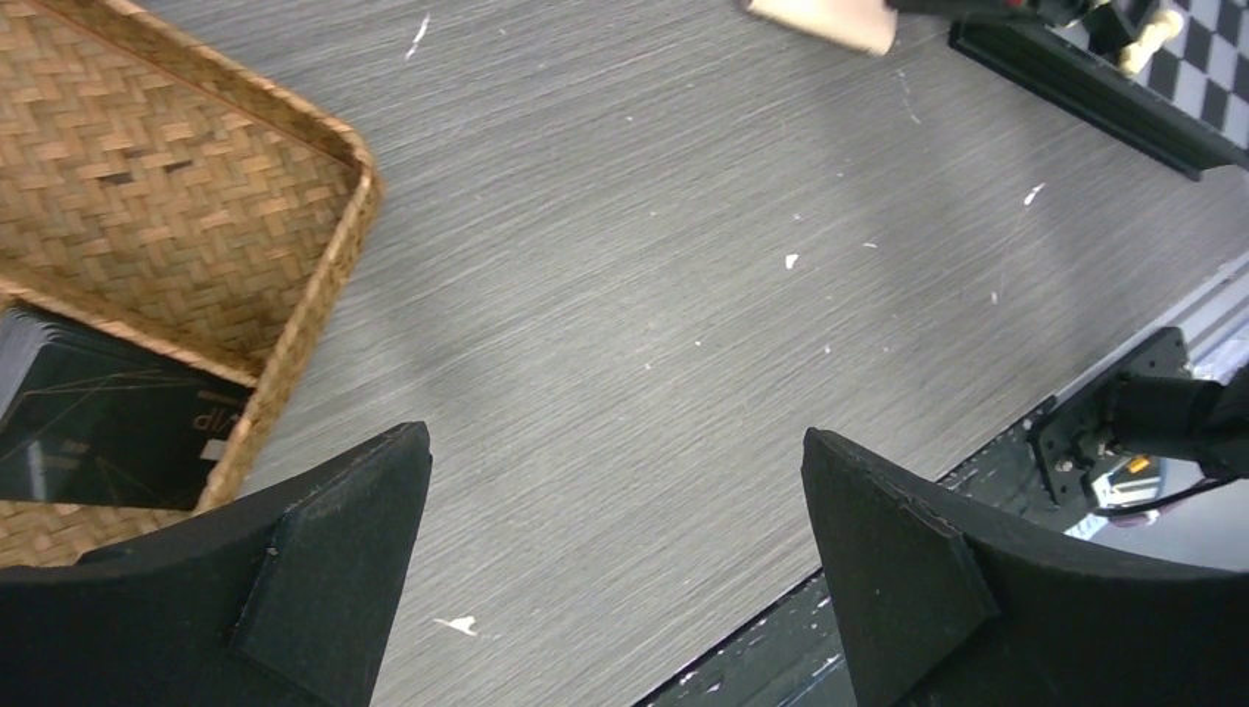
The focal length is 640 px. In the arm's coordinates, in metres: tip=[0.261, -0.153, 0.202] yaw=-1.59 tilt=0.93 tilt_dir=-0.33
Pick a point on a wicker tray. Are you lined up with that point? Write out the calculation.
Wicker tray: at (193, 187)
Going straight down, the gripper lands at: (474, 390)
Gap right in the picture ≈ -0.121 m
Gap up in the picture ≈ 0.091 m
Picture right, in the arm's axes = (cos(yaw), sin(yaw)) = (cos(-1.59), sin(-1.59)) = (-0.019, -1.000)
Picture up, in the arm's axes = (-sin(yaw), cos(yaw)) = (1.000, -0.019)
Move = gap right × picture right + gap up × picture up = -0.121 × (-0.019, -1.000) + 0.091 × (1.000, -0.019) = (0.093, 0.119) m
Target = tip + move = (0.261, -0.153) + (0.093, 0.119) = (0.354, -0.034) m
Length of the move = √(0.093² + 0.119²) = 0.151 m
Lined up (within 0.02 m)? 0.151 ≥ 0.02, so no
